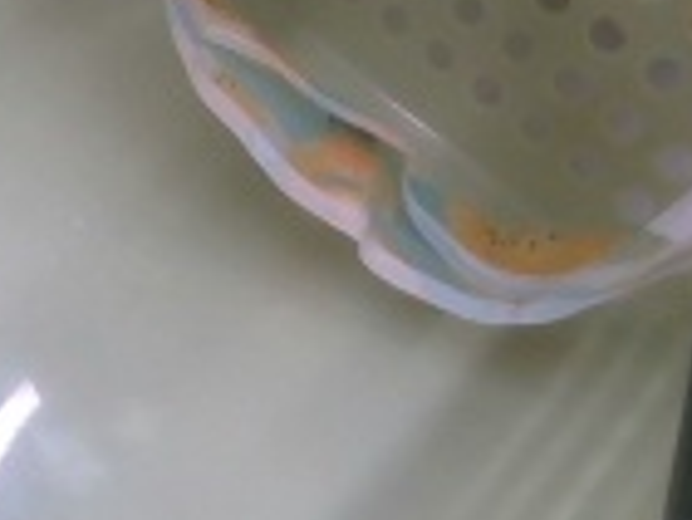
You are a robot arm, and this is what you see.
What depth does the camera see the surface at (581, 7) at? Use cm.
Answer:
26.0 centimetres
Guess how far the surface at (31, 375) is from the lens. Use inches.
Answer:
8.6 inches
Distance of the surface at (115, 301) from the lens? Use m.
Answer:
0.235 metres
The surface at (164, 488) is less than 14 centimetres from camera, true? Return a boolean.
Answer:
False
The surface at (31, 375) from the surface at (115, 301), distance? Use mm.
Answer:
27 millimetres
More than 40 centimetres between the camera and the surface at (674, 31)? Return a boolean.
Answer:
False
